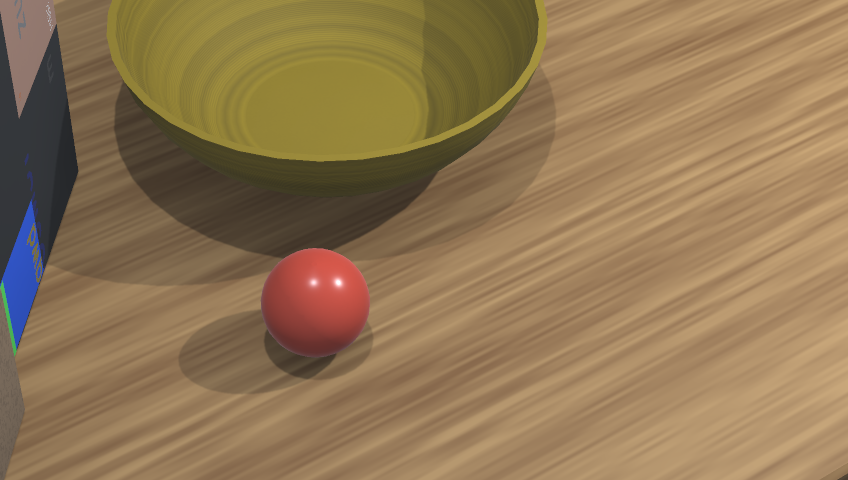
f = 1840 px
point 430,127 distance from viewpoint ... 26 inches
nearer to lens (the bowl @ 326,83 / the ball @ 315,302) ... the ball
point 343,133 or point 340,281 farther away ... point 343,133
point 21,42 depth (from camera) ... 22 inches
point 333,216 camera range ... 25 inches
point 21,42 to the bowl @ 326,83 dist ... 6 inches
camera depth of point 299,295 ... 22 inches
distance from camera to point 32,245 ... 23 inches
